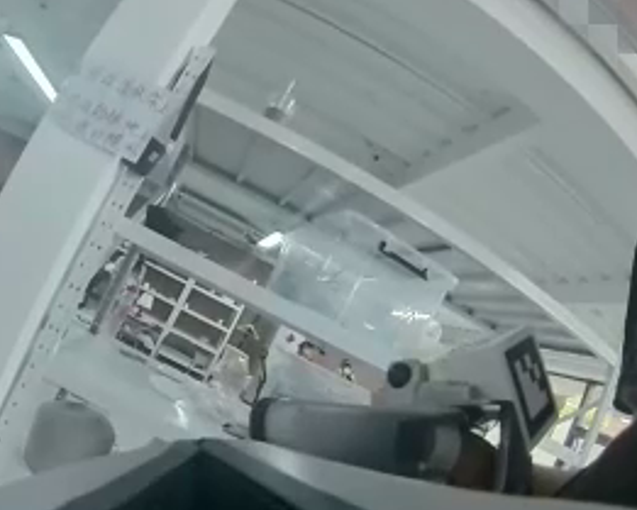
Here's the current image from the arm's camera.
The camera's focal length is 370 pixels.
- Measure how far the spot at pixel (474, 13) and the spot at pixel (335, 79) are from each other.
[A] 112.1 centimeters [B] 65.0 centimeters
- A
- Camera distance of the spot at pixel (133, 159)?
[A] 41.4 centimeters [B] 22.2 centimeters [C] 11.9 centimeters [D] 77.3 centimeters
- D
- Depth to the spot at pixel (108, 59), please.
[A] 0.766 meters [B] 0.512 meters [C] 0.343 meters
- A
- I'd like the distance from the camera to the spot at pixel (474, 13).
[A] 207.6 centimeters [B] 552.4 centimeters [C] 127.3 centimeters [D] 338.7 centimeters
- C
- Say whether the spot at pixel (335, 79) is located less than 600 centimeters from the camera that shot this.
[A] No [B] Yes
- B
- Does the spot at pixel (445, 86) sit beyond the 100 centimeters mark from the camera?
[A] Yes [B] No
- A
